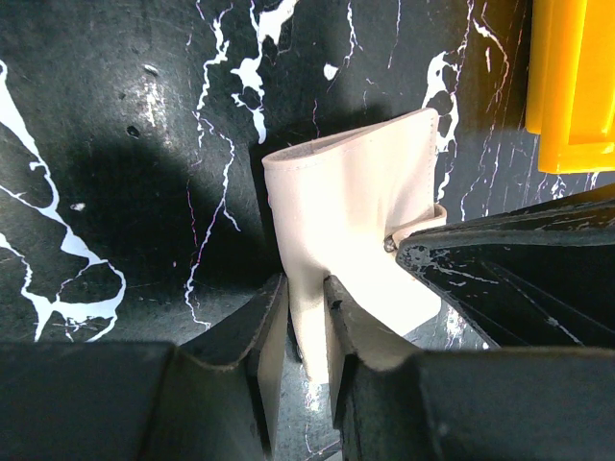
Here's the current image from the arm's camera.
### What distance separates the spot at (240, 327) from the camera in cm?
9.0 cm

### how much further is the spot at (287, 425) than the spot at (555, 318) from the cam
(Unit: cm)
7.9 cm

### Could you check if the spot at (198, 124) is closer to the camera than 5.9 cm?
No

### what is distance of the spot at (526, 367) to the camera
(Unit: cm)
3.3 cm

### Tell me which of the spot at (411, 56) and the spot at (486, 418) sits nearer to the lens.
The spot at (486, 418)

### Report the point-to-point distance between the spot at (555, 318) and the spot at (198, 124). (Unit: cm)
12.0 cm

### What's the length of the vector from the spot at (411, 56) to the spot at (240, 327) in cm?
12.5 cm

